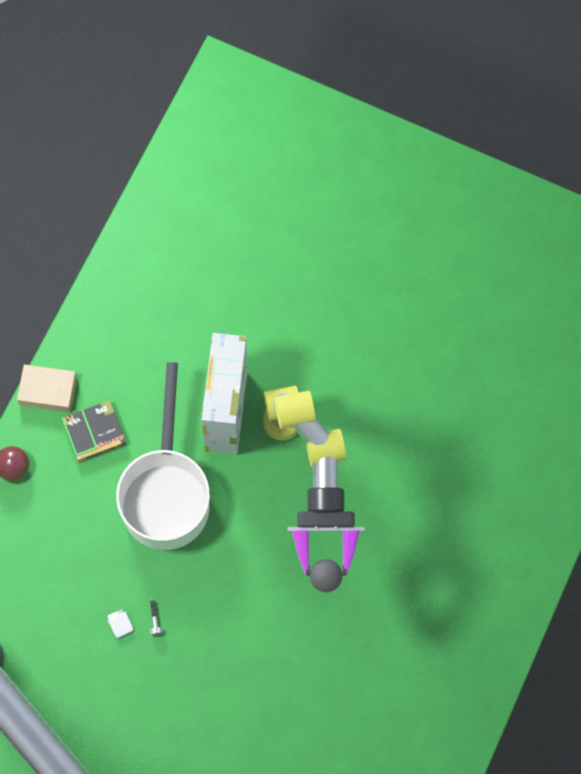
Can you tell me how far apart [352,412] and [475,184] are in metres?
0.540

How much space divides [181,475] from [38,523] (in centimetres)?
28.4

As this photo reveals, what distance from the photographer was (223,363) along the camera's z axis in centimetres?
329.7

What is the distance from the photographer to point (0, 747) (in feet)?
10.809

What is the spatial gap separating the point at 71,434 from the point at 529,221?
3.278 ft

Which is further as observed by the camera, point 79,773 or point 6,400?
point 6,400

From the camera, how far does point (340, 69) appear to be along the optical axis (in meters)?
4.524

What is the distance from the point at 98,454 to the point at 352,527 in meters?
0.596

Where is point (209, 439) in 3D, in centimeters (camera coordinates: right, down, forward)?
(-15.1, 9.8, 338.3)

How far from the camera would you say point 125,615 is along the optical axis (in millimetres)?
3360

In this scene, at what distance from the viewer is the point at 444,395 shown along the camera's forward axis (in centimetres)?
350.8

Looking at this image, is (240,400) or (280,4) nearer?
(240,400)

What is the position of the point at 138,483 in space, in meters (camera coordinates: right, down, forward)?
(-0.287, 0.183, 3.442)

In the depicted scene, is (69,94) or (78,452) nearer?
(78,452)

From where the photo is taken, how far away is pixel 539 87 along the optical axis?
177.87 inches

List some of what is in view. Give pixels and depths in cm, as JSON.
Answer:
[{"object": "bolt", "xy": [154, 620], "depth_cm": 335.2}, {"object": "ball", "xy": [326, 575], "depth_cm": 307.2}]

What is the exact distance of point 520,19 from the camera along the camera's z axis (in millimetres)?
4574

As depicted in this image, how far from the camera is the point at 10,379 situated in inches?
168.06
